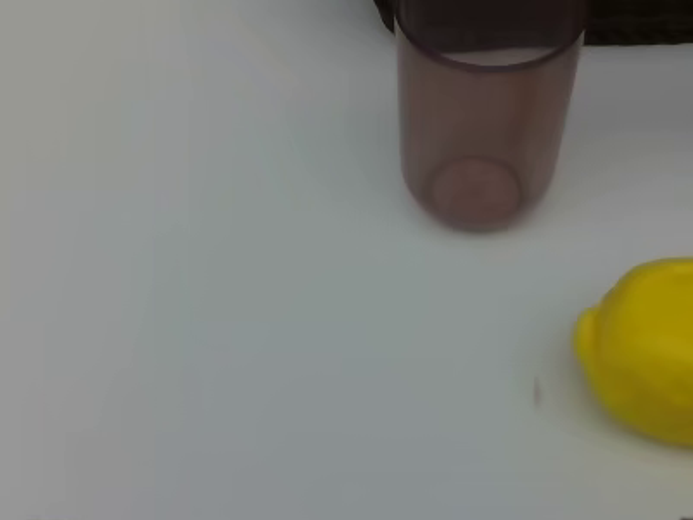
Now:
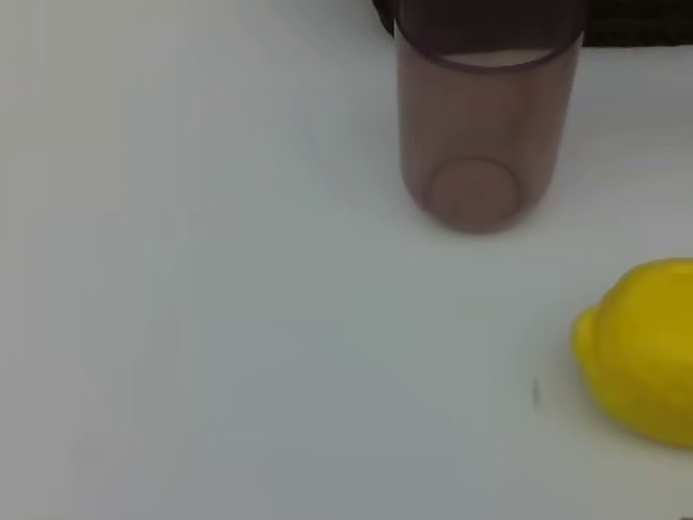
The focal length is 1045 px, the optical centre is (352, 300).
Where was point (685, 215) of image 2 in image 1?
[686, 214]
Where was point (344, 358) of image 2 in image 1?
[345, 357]
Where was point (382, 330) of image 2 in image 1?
[383, 330]
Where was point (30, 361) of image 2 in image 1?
[30, 360]
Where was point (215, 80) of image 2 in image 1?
[215, 78]
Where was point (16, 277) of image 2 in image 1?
[16, 275]
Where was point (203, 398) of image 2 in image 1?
[203, 397]
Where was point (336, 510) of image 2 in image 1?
[336, 510]
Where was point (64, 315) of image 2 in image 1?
[64, 314]
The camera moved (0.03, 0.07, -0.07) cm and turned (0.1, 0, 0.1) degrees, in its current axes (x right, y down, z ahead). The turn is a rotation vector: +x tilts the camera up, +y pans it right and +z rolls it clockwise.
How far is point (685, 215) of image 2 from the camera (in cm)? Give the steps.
Same point in image 1: (686, 214)
Lens distortion: small
With the camera's turn undone = (686, 214) rotated by (-0.1, 0, -0.1) degrees = (686, 215)
Parallax in x = 686 - 685 = 1 px, too small to triangulate
Depth by eye ~ 44.1 cm
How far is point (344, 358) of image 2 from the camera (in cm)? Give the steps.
Same point in image 1: (345, 357)
Lens distortion: small
With the camera's turn undone = (345, 357) rotated by (-0.1, 0, -0.1) degrees = (345, 359)
Parallax in x = 345 - 344 = 1 px, too small to triangulate
Depth by eye ~ 39.7 cm
